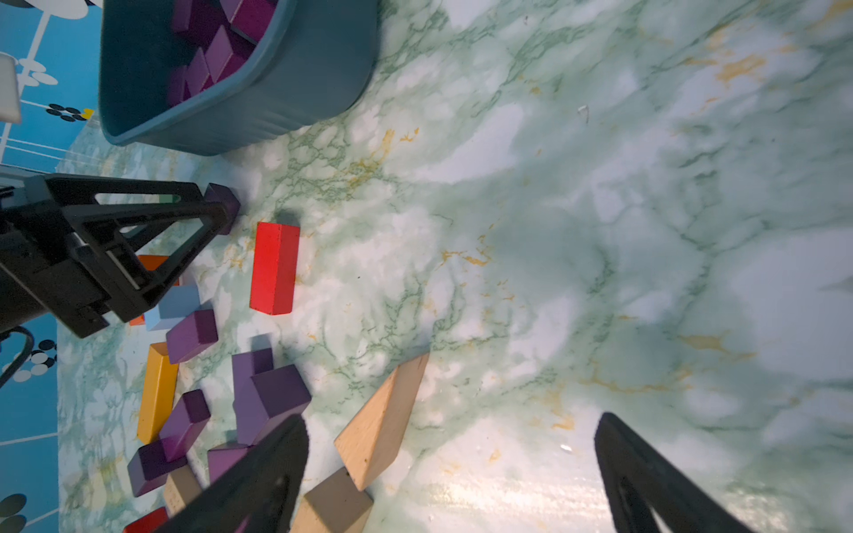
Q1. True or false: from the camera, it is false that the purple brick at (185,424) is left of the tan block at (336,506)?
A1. false

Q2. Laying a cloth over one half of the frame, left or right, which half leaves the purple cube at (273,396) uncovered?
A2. right

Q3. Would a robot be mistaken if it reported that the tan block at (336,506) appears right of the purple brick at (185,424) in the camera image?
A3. no

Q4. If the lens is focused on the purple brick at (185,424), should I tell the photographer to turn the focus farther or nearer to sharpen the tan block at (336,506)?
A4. nearer

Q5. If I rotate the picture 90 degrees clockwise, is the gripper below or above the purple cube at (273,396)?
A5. below

